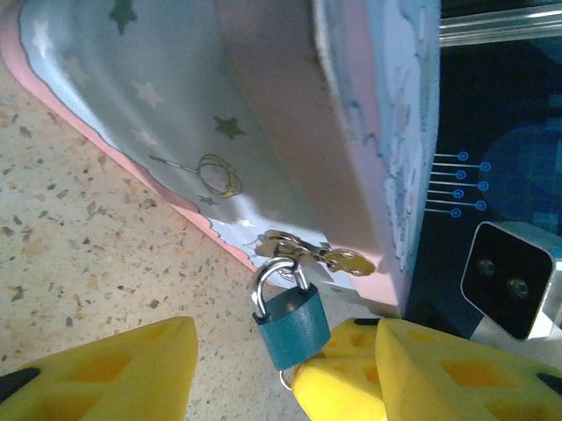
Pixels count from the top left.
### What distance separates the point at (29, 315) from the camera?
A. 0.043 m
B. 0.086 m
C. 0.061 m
B. 0.086 m

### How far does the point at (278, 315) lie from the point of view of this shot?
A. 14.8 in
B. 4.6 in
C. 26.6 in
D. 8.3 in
B. 4.6 in

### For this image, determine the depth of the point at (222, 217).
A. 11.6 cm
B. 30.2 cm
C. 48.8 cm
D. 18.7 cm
A. 11.6 cm

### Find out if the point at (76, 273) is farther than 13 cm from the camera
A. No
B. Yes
A. No

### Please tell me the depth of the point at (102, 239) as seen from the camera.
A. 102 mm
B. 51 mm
A. 102 mm

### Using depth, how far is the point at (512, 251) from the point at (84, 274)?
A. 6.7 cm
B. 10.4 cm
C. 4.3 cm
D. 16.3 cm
D. 16.3 cm

